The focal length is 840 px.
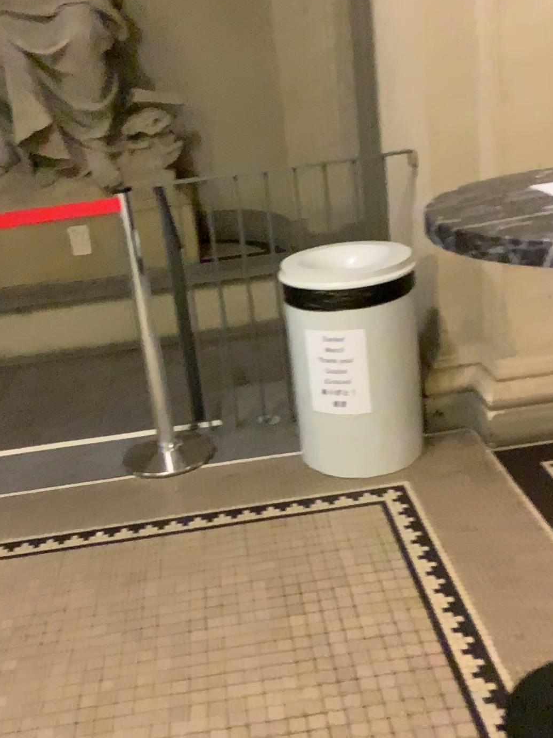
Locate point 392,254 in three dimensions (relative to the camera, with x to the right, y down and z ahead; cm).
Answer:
(38, -37, 274)

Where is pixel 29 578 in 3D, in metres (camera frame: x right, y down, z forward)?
(-0.74, 0.63, 2.53)

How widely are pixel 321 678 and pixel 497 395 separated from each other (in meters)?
1.34

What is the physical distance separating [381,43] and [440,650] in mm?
1951

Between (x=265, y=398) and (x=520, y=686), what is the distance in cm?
183

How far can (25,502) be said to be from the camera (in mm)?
2986

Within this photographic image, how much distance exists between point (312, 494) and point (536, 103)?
4.79 ft

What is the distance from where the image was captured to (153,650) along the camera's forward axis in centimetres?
215

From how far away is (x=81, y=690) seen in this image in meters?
2.04

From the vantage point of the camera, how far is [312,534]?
102 inches

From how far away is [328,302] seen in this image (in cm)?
268

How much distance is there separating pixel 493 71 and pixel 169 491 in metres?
1.77

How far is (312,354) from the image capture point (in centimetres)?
277

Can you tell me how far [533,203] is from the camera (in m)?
1.38

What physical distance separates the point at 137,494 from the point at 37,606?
65 centimetres

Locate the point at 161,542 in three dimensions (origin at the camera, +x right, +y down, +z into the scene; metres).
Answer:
(-0.36, 0.54, 2.65)

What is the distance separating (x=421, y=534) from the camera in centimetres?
251

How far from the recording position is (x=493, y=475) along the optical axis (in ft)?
9.18
